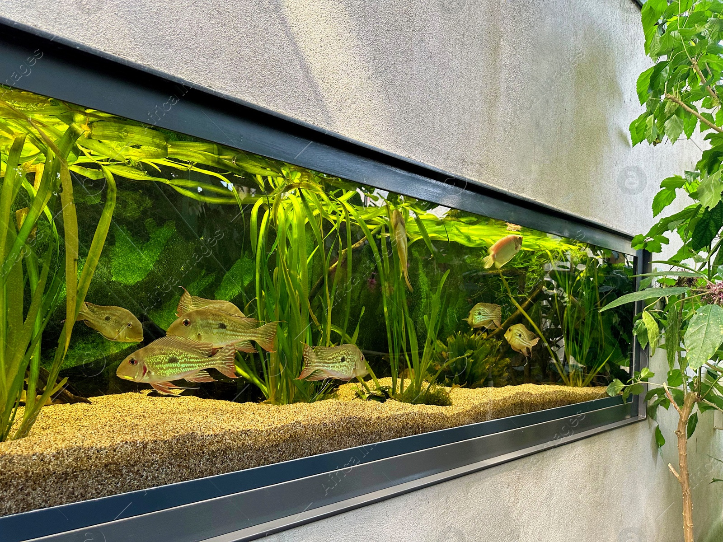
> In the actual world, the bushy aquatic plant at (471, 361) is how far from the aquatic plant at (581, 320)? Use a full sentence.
The estimated distance from the aquatic plant at (581, 320) to the bushy aquatic plant at (471, 361) is 0.7 metres.
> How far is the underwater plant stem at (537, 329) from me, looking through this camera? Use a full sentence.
From where the picture was taken, the underwater plant stem at (537, 329) is about 2.0 metres away.
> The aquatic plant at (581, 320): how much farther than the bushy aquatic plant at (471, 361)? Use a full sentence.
Relative to the camera, the aquatic plant at (581, 320) is deeper than the bushy aquatic plant at (471, 361) by 0.5 metres.
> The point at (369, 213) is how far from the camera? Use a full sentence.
Seen from the camera, the point at (369, 213) lies at a depth of 1.5 metres.
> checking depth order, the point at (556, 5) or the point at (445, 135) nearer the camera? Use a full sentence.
The nearer to the camera, of the point at (556, 5) and the point at (445, 135), is the point at (445, 135).
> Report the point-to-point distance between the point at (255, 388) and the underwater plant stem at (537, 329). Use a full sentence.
Taking depth into account, the point at (255, 388) and the underwater plant stem at (537, 329) are 1.1 metres apart.
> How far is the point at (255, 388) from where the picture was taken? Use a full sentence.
The camera sees the point at (255, 388) at a depth of 1.3 metres.
